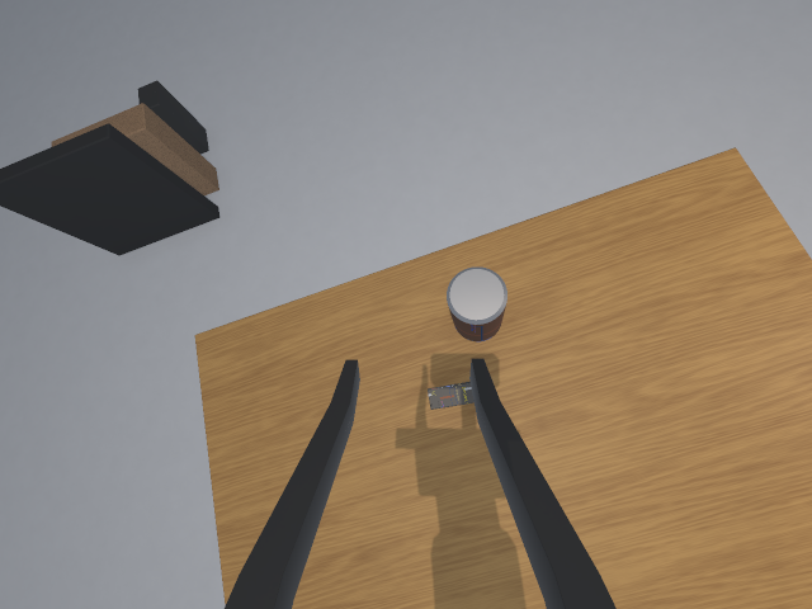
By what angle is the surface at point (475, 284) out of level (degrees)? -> 0
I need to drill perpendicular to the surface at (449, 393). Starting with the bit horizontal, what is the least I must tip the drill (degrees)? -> 90
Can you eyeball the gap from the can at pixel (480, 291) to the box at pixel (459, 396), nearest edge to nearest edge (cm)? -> 5
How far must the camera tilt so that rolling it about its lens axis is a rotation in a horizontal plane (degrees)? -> 19
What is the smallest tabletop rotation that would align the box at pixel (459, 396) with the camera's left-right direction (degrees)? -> 9
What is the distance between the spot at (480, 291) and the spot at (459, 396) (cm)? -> 15
